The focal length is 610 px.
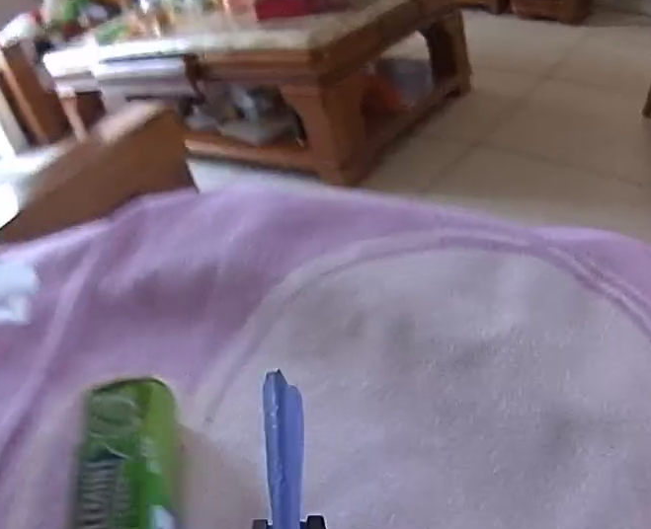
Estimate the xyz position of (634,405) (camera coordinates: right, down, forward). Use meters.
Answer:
(0.086, 0.034, 0.150)

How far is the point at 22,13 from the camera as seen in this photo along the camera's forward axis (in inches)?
121.06

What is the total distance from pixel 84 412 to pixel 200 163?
6.315 feet

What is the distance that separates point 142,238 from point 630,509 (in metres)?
0.22

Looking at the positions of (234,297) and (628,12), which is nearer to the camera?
(234,297)

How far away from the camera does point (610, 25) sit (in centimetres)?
253.0

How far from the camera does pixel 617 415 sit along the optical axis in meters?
0.15

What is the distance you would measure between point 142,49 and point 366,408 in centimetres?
192.1

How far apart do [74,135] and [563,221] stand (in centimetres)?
207.3

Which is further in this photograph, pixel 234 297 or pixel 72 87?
pixel 72 87

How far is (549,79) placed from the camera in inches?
82.60

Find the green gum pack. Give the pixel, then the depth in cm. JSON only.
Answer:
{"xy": [120, 507], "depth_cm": 14.5}

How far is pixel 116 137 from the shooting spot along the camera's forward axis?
86.5cm

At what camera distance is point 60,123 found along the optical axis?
2.61 m

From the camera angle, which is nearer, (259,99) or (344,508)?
(344,508)

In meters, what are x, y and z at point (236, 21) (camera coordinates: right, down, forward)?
(-0.252, -0.758, 1.763)

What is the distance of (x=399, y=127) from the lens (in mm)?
1789

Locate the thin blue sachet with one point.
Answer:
[283,448]

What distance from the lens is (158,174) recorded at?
0.92 metres
